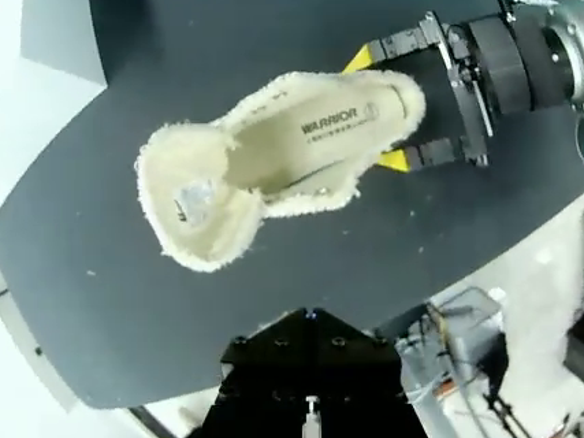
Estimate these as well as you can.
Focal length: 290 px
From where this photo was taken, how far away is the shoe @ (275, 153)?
Maybe 25.5 cm.
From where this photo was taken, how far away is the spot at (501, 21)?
Maybe 10.4 cm.
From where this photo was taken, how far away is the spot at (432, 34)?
Maybe 18.2 cm.
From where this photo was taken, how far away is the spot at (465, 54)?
Maybe 16.9 cm.
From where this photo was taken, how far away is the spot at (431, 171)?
Maybe 27.7 cm.
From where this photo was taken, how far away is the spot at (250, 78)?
Maybe 25.8 cm.
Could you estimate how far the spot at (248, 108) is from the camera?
I'd say 18.1 cm.
